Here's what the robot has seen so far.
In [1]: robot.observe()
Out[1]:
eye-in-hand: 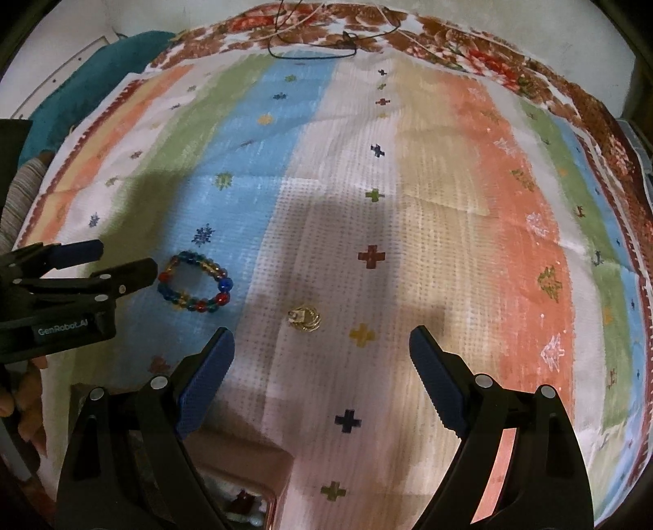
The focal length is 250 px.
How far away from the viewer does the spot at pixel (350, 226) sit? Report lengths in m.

0.193 m

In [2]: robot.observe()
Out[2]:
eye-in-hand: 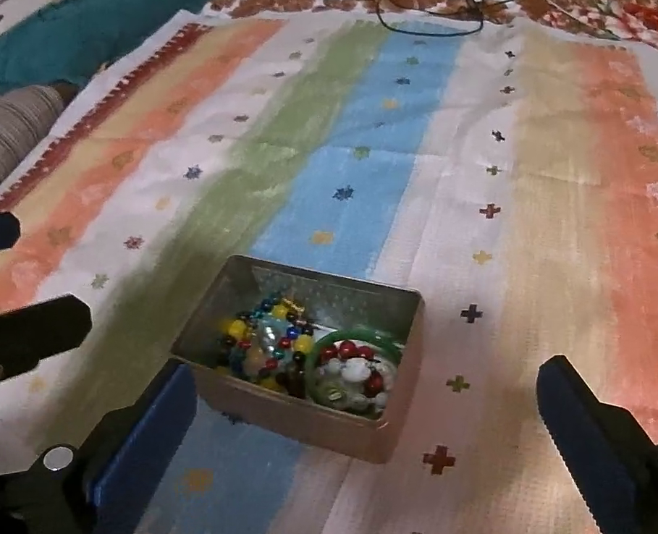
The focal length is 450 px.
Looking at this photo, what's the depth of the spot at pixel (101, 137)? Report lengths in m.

0.598 m

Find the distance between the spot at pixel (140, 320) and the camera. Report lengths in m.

0.359 m

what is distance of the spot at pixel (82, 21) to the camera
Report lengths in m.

0.719 m

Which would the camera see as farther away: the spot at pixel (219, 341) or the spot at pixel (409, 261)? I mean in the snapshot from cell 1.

The spot at pixel (409, 261)

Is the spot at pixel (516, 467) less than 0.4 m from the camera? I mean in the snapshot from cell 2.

Yes

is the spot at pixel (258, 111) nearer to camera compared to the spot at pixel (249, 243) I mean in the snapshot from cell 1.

No

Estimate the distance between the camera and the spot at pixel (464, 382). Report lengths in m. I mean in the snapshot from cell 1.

0.071 m

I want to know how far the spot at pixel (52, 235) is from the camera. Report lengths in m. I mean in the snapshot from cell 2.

0.460 m

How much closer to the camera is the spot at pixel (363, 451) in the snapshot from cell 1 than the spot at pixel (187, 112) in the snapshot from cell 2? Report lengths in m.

0.465 m

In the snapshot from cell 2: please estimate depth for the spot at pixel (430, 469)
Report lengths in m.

0.249 m

